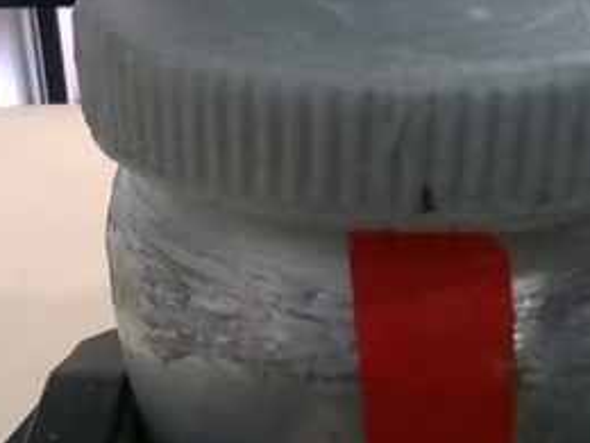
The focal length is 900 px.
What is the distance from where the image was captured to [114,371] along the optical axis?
0.251 ft

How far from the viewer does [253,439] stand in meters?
0.06

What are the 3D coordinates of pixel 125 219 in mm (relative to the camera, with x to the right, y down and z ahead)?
(-12, 0, 67)

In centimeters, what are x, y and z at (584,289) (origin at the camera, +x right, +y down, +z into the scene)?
(1.9, 0.5, 5.9)

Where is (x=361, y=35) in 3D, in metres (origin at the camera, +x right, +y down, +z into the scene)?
(0.004, -0.012, 0.058)

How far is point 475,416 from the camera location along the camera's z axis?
0.06 m

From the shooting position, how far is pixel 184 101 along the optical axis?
5.7cm

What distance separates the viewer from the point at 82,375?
7.6 cm

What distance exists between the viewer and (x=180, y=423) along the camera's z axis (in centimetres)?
6.7

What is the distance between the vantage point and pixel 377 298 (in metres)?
0.06

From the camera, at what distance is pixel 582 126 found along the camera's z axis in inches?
2.15

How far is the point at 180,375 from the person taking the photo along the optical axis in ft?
0.21

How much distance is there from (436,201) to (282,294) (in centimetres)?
1.2
